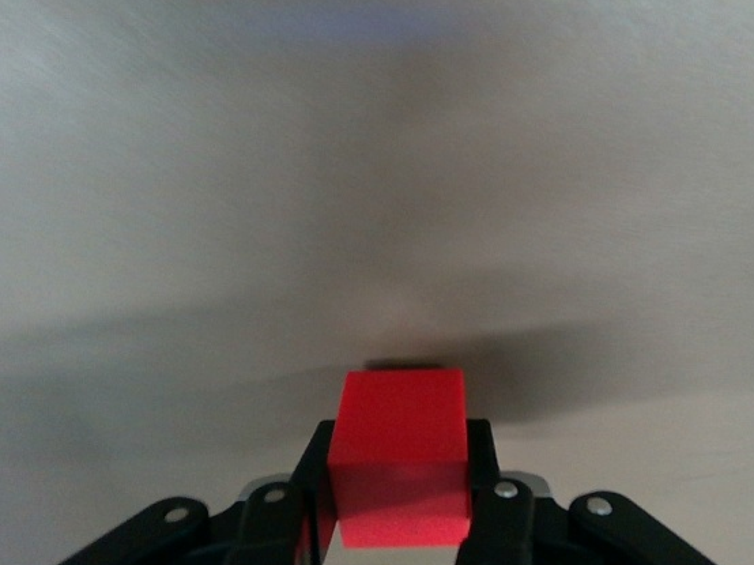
Tell me the width of the red cube at x=398, y=449 in the real world. Use centimeters.
Answer: Approximately 3.5 cm.
how far away is the red cube at x=398, y=449 from the camera in this shot
Use centimeters.
Answer: Approximately 13.3 cm.
